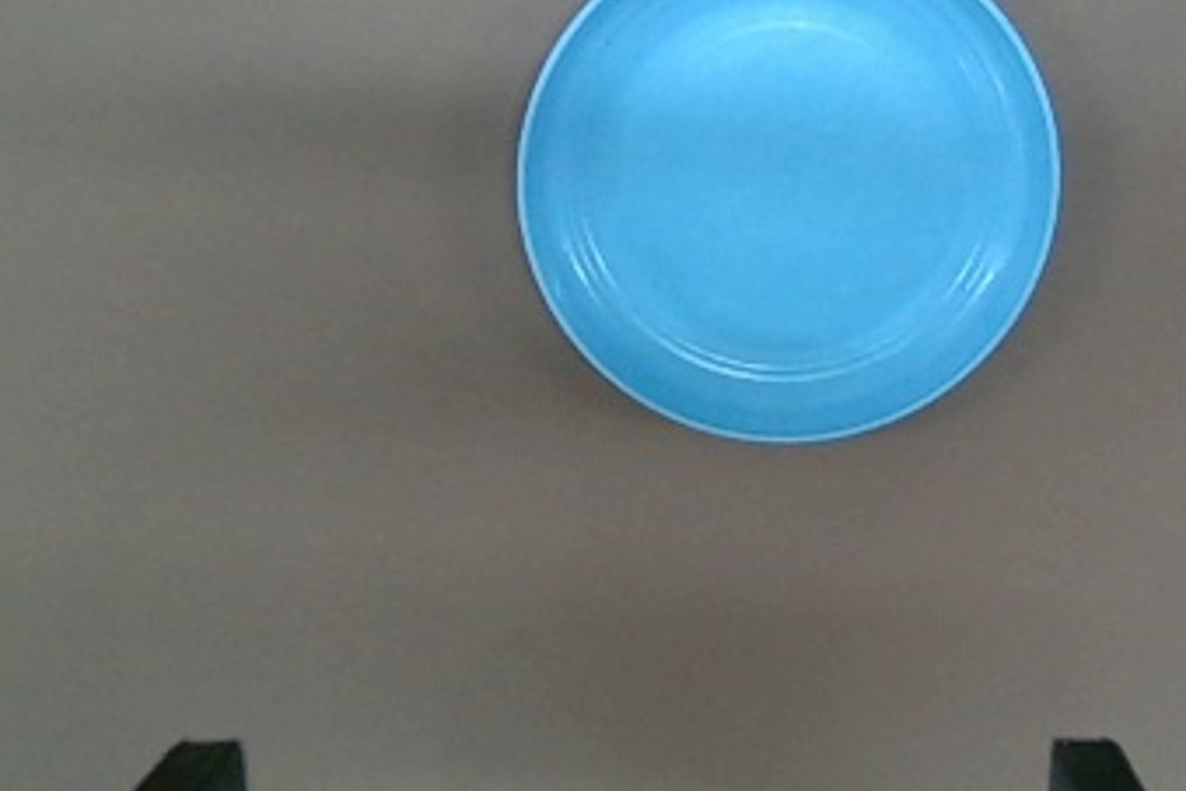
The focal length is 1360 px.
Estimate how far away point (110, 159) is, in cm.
50.8
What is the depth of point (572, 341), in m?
0.505
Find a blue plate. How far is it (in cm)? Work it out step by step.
Position in the image: (785, 152)
Endpoints: (519, 178), (1058, 178)
Apparent span = 1058 − 519 = 539 px
Real span ≈ 19.6 cm
Distance from the camera = focal length × real span / apparent span = 1360 × 19.6 / 539 = 49.5 cm
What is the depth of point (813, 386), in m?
0.531
